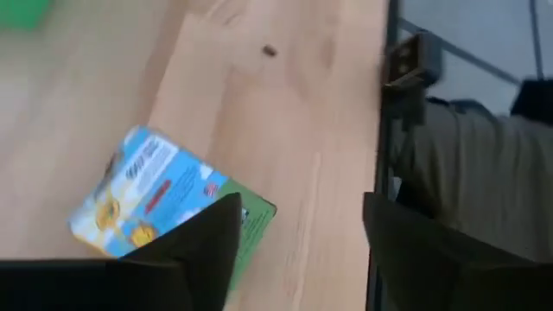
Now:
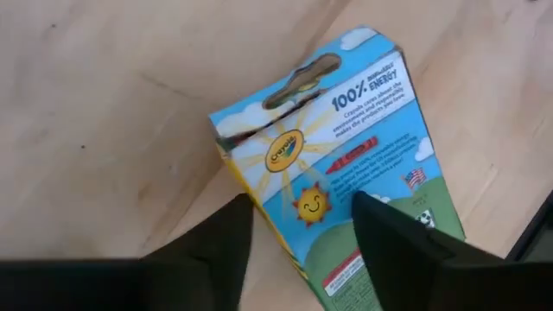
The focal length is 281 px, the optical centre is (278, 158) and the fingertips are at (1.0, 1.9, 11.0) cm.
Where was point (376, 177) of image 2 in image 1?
[181, 201]
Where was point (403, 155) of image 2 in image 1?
[192, 181]
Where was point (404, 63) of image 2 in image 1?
[164, 136]
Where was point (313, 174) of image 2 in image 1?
[134, 218]
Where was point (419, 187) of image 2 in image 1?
[217, 193]
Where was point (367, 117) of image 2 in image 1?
[155, 172]
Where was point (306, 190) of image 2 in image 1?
[134, 229]
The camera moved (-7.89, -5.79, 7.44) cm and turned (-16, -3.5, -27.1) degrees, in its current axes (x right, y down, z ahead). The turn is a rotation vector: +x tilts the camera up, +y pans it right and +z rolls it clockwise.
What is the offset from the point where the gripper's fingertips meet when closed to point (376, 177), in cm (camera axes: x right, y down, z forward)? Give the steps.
In image 1: (181, 201)
Lens distortion: small
Without the rotation = (181, 201) rotated by (16, 3.5, 27.1) degrees = (207, 80)
Parallax in x = 207 − 376 = -169 px
Pixels from centre = 207 − 278 = -71 px
Depth = (focal length × move right − pixels from centre × move ahead) ÷ parallax = (281 × (-7.89) − (-71) × 7.44) ÷ (-169) = (-2217.09 − (-528.24)) ÷ (-169) = -1688.85 ÷ (-169) = 10.0 cm
Right of the camera = (x − centre x) × depth ÷ focal length = (376 − 278) × 10.0 ÷ 281 = 3.5 cm
Down from the camera = (y − centre y) × depth ÷ focal length = (177 − 158) × 10.0 ÷ 281 = 0.7 cm
Offset = (right, down, depth) − fingertips = (3.5, 0.7, 10.0) − (1.0, 1.9, 11.0) = (2.5, -1.2, -1.0) cm
Would the fingertips close on that exact spot? maybe
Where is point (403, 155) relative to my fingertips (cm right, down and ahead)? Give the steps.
In image 1: (192, 181)
Lens distortion: small
Without the rotation = (192, 181) rotated by (16, 3.5, 27.1) degrees = (225, 66)
Parallax in x = 225 − 403 = -178 px
Pixels from centre = 225 − 278 = -53 px
Depth = (focal length × move right − pixels from centre × move ahead) ÷ parallax = (281 × (-7.89) − (-53) × 7.44) ÷ (-178) = (-2217.09 − (-394.32)) ÷ (-178) = -1822.77 ÷ (-178) = 10.2 cm
Right of the camera = (x − centre x) × depth ÷ focal length = (403 − 278) × 10.2 ÷ 281 = 4.5 cm
Down from the camera = (y − centre y) × depth ÷ focal length = (155 − 158) × 10.2 ÷ 281 = -0.1 cm
Offset = (right, down, depth) − fingertips = (4.5, -0.1, 10.2) − (1.0, 1.9, 11.0) = (3.5, -2.0, -0.8) cm
Would the fingertips close on that exact spot? no
